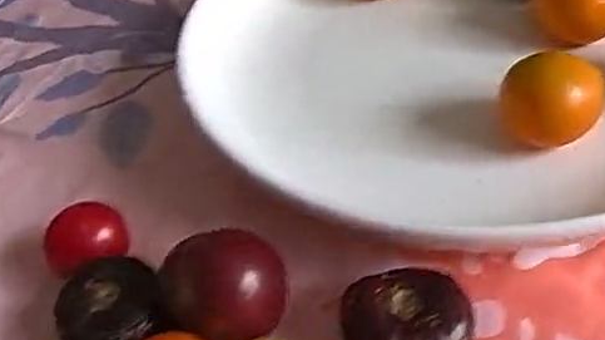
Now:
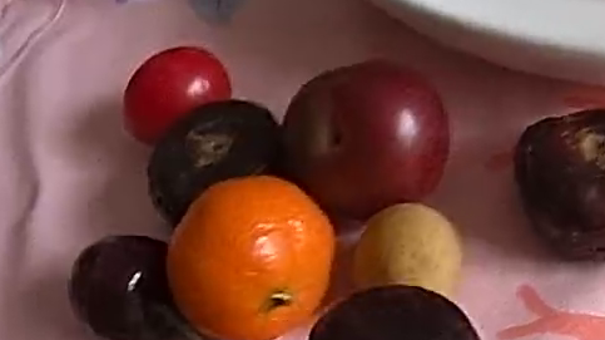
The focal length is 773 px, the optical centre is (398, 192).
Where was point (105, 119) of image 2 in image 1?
[27, 251]
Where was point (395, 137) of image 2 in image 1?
[240, 293]
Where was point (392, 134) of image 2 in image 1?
[238, 291]
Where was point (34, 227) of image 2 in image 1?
out of view
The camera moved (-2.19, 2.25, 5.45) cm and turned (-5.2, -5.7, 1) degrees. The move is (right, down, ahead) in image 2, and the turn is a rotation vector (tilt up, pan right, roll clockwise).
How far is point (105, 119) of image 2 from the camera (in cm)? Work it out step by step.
Same point in image 1: (27, 251)
Lens distortion: too large to triangulate
Depth by eye ≈ 24.1 cm
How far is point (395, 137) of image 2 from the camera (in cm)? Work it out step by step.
Same point in image 1: (240, 293)
Lens distortion: small
With the camera's turn undone = (240, 293) rotated by (5.2, 5.7, -1) degrees = (321, 223)
Shift in y = 223 - 137 = 86 px
Pixels from centre = 223 - 192 = 31 px
Depth = (focal length × move down - pixels from centre × move ahead) / shift = (773 × 2.25 - 31 × 5.45) / 86 = (1739.25 - 168.95) / 86 = 1570.3 / 86 = 18.3 cm
